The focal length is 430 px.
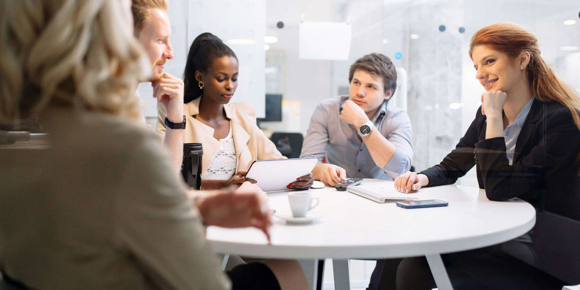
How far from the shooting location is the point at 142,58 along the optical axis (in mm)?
665

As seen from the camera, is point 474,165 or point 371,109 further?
point 371,109

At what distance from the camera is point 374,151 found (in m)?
2.31

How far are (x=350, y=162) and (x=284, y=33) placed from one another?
4.14 ft

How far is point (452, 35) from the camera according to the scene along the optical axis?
3062 mm

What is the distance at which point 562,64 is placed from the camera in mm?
1798

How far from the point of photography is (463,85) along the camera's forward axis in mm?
2416

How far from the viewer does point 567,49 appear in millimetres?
1853

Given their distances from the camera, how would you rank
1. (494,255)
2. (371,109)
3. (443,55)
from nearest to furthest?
(494,255)
(371,109)
(443,55)

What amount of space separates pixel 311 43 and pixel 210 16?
2.61 ft

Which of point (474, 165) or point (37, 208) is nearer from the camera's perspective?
point (37, 208)

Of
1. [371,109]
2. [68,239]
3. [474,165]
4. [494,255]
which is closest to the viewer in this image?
[68,239]

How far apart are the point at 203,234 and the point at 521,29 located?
1.71 metres

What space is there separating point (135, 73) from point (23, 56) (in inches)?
6.4

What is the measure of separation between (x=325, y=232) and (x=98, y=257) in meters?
0.60

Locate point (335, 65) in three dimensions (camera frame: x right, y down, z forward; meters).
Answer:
(0.36, -0.63, 3.39)

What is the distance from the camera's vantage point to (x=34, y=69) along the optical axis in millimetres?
621

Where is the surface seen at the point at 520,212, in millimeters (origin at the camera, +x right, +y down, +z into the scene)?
(745, 217, 1376)

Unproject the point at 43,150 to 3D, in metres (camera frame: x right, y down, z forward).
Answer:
(-0.36, 0.01, 0.62)

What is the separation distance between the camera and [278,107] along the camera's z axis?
3.33 meters

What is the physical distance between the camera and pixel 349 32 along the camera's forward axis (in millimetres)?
3395

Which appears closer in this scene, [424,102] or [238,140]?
[238,140]

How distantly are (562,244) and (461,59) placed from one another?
1.43m
